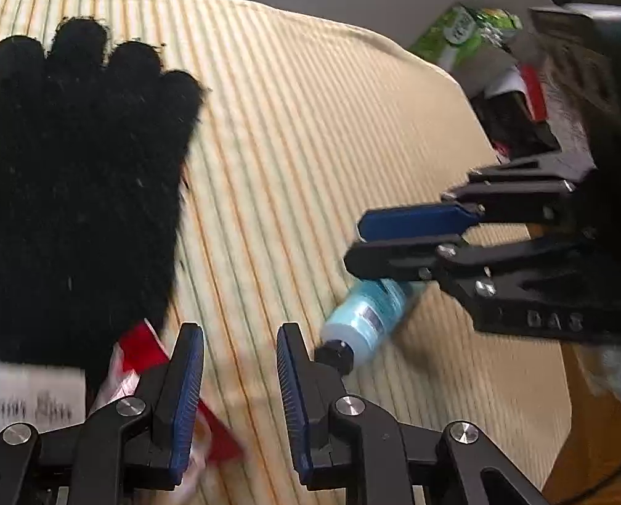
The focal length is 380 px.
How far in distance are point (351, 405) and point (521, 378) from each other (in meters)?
0.245

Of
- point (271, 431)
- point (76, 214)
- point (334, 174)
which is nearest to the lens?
point (76, 214)

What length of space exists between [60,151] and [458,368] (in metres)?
0.227

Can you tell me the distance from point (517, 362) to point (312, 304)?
202mm

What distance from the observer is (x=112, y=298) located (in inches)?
4.07

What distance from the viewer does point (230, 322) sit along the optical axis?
0.136 m

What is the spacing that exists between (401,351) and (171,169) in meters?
0.137

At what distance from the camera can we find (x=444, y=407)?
0.191m

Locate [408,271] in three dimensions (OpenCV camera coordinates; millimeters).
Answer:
(43, 8, 161)

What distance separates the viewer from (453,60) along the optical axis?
2.200 feet

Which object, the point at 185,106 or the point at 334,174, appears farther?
the point at 334,174

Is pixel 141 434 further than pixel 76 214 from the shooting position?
No

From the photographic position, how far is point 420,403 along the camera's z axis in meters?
0.181

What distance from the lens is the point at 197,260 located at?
0.136m

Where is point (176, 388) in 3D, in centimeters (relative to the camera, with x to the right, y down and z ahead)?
(-3.1, 3.3, 8.4)

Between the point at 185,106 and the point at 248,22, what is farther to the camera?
the point at 248,22

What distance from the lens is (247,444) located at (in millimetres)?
124

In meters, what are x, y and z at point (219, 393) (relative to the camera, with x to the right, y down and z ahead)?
(-0.031, 0.050, 0.125)

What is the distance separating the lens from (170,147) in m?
0.140

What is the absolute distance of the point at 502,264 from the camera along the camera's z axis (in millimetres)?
152

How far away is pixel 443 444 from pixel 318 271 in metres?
0.107

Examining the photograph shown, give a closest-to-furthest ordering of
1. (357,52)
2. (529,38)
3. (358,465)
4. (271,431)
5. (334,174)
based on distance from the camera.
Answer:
(358,465)
(271,431)
(334,174)
(357,52)
(529,38)

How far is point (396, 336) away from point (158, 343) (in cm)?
11.9
